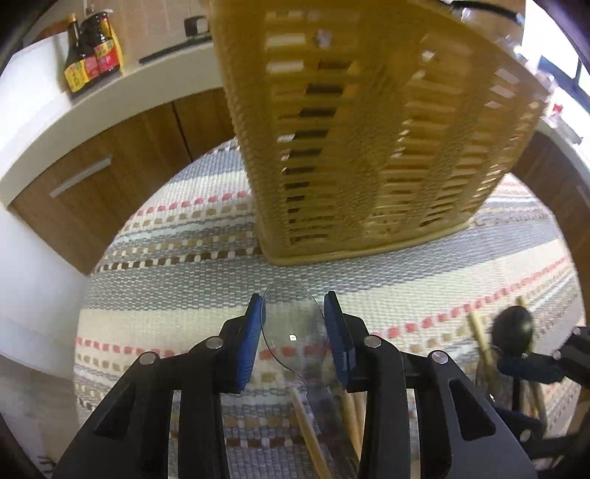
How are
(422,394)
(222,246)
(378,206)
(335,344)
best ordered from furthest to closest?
(222,246) → (378,206) → (335,344) → (422,394)

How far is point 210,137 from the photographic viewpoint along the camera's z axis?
0.785 ft

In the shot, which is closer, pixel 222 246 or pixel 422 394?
pixel 422 394

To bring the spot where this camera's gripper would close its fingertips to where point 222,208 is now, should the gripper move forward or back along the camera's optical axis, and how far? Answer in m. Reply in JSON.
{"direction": "forward", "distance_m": 0.044}

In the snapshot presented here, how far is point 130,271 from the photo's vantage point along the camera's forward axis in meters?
0.148

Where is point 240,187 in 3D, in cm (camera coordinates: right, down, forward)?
(-4.6, -4.9, 18.6)

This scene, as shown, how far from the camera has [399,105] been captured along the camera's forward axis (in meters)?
0.059

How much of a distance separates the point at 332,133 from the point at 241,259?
107 mm

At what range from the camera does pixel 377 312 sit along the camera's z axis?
0.427 feet

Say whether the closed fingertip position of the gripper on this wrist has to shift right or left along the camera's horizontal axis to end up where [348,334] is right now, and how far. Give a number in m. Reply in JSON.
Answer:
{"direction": "right", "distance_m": 0.022}

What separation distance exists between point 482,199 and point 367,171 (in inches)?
4.78

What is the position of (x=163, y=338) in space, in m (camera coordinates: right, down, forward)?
(-0.087, 0.063, 0.123)

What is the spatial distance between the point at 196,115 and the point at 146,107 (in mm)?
61

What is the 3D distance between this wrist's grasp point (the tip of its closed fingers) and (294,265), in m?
0.028

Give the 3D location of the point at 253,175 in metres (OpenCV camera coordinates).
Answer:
(-0.017, -0.027, 0.086)

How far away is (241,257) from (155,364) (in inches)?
3.85

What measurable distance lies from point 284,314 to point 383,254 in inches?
3.12

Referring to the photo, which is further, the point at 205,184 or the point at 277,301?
the point at 205,184

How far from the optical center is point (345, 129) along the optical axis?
0.225ft

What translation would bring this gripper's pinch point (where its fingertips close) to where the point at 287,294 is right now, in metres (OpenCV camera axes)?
(-0.004, -0.004, 0.006)

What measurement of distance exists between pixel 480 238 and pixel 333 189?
0.532 ft

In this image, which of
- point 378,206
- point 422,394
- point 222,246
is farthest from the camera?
point 222,246

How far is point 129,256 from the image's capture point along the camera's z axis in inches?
6.09

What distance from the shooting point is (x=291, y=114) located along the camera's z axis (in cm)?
6.2

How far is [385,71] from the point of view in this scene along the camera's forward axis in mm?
49

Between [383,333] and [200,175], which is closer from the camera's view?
[383,333]

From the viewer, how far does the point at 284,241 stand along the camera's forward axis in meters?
0.129
